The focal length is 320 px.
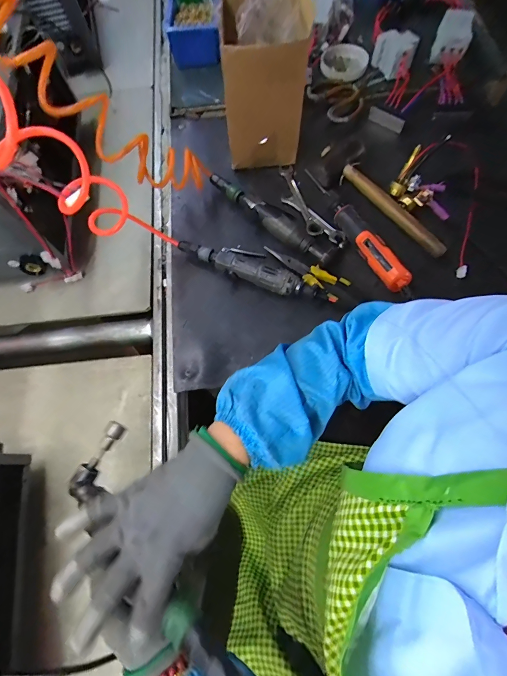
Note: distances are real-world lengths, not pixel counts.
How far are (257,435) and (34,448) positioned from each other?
0.401 m

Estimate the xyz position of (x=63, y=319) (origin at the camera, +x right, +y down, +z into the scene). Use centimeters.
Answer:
(-35.2, -3.4, 59.3)

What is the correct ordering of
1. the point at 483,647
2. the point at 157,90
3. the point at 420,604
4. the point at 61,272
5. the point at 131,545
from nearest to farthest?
the point at 483,647
the point at 420,604
the point at 131,545
the point at 61,272
the point at 157,90

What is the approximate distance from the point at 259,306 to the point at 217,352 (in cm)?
10.9

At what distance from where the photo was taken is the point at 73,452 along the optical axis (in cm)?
49.5

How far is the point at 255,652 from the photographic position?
1.584ft

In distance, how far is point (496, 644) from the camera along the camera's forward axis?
0.529 feet

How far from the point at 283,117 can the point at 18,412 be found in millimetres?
674

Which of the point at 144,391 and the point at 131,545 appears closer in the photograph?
the point at 131,545

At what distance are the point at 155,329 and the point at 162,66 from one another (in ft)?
2.362

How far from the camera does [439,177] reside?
25.88 inches

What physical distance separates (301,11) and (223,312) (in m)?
0.501

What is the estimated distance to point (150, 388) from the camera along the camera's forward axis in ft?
1.731

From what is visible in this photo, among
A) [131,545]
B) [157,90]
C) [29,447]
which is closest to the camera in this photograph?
[131,545]

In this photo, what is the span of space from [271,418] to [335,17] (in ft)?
3.206

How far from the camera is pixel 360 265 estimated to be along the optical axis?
1.830ft

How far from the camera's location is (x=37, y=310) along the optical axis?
23.43 inches

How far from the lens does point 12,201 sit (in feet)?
1.450

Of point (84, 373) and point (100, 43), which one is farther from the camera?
point (100, 43)

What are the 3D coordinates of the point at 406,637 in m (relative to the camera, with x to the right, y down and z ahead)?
(0.102, 0.199, 0.213)

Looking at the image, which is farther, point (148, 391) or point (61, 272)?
point (61, 272)

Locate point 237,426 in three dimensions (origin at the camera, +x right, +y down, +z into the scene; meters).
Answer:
(-0.016, 0.086, 0.311)

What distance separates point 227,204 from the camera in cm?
62.1
